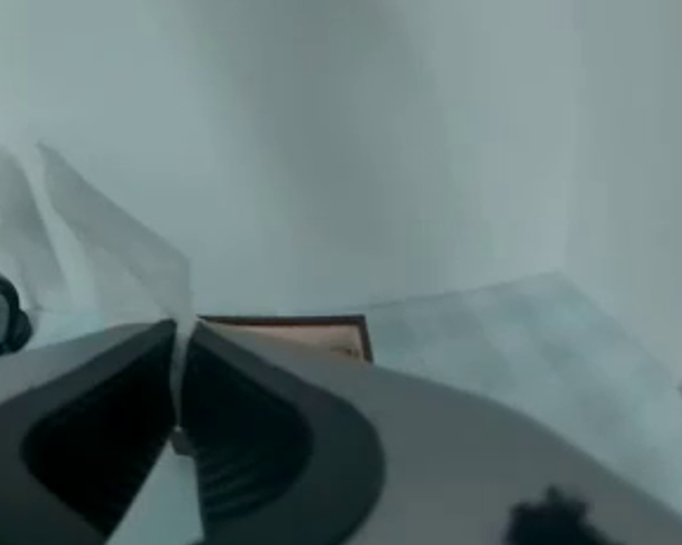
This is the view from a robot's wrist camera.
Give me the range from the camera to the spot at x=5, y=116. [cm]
about 33.5 cm
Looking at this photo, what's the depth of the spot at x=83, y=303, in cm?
about 52.5 cm
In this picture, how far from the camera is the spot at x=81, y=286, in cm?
about 50.9 cm
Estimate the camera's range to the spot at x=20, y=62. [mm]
about 299 mm
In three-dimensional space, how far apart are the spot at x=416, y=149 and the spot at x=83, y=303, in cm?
about 58.0 cm
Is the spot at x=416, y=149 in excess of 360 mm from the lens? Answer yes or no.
yes
